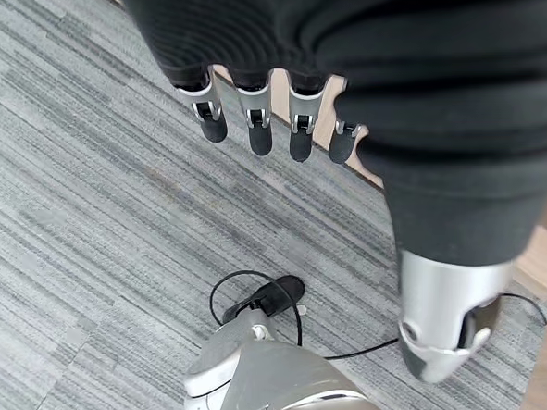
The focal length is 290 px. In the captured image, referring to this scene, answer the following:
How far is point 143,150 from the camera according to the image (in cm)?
63.9

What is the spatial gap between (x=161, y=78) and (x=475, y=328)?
0.73 meters

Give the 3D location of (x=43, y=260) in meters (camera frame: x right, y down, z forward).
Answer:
(-0.472, 0.115, 0.602)

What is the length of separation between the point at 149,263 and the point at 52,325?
225mm

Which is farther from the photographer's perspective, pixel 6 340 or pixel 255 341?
pixel 6 340

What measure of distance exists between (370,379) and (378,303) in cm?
16.2

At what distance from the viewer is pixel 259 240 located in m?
0.62

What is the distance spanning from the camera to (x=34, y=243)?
0.61 m

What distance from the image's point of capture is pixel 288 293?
1.932ft

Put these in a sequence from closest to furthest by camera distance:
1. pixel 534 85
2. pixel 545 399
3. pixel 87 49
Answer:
pixel 534 85 < pixel 545 399 < pixel 87 49

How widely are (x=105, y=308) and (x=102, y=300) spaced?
18mm

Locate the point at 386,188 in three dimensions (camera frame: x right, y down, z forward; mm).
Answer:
(24, -3, 61)

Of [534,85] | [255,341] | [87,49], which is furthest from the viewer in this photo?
[87,49]

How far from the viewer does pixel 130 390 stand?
571mm

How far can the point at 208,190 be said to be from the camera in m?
0.63

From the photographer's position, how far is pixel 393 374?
59.1 cm

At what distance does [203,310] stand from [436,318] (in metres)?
0.60

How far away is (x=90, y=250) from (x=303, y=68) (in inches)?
26.36

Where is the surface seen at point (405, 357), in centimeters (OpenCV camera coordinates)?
(3.8, 4.4, 8.0)

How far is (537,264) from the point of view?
57.8 cm

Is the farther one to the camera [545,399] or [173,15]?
[545,399]

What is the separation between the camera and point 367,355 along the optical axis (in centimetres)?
59.5

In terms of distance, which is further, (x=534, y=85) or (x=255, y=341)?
(x=255, y=341)
